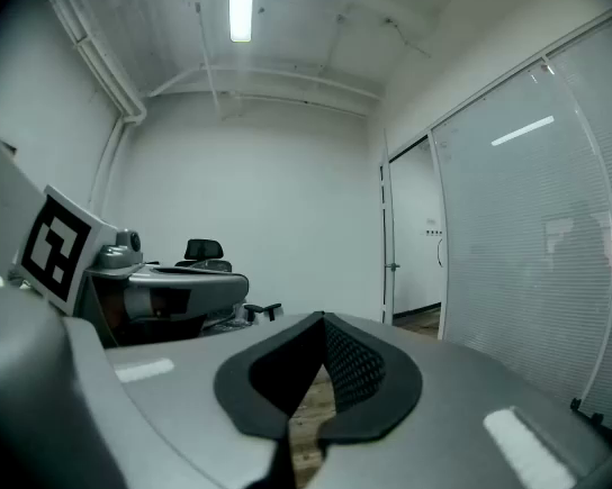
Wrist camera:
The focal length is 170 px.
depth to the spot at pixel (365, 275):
2.09 metres
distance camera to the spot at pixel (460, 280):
0.96 metres
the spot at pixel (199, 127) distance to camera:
1.83 metres
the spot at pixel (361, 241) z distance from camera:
2.10 metres
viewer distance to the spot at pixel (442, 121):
0.97 metres
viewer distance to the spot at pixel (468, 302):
0.88 metres
